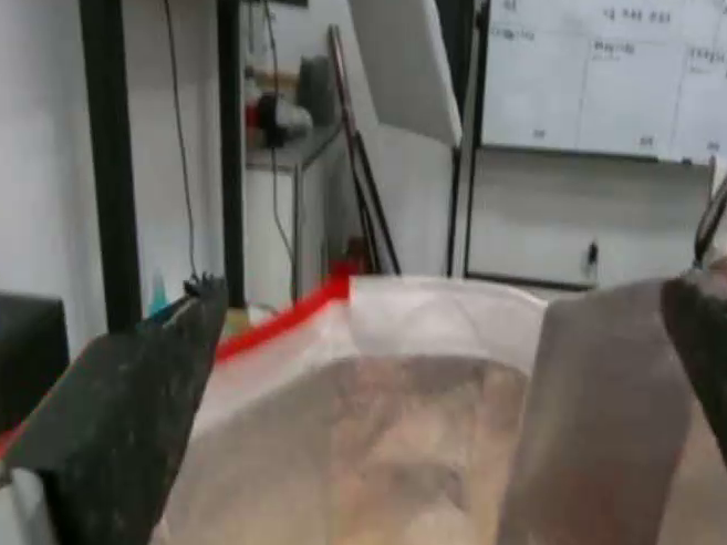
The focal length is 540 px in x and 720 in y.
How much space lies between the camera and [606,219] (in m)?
2.810

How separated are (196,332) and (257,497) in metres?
0.151

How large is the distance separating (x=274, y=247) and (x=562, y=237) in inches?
66.36

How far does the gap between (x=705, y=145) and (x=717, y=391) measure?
9.671 ft

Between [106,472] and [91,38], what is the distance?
2.712 ft

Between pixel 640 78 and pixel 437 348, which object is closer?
pixel 437 348

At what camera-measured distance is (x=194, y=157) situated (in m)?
1.277

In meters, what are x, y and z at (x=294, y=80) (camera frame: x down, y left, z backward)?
(-0.704, 0.329, -2.693)

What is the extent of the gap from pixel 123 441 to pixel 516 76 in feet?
8.670

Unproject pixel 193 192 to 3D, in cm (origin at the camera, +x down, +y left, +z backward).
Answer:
(-13.7, 38.9, -127.5)

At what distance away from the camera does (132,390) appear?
3.65 inches

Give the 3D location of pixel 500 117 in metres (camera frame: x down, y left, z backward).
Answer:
(-0.554, -0.661, -2.553)

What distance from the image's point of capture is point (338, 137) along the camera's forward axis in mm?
2660

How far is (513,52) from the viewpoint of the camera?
249.6 centimetres

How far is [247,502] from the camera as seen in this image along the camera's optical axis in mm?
248

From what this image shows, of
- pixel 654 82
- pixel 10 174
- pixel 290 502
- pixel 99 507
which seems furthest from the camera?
pixel 654 82

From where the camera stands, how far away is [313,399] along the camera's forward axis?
25.6 centimetres

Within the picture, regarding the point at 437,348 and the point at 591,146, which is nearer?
the point at 437,348

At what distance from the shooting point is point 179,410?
10.8cm

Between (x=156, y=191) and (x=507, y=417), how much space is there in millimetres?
987

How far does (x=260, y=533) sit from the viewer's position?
257 millimetres

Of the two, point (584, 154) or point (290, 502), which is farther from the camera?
point (584, 154)

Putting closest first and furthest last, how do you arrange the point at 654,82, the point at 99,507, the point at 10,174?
the point at 99,507 → the point at 10,174 → the point at 654,82
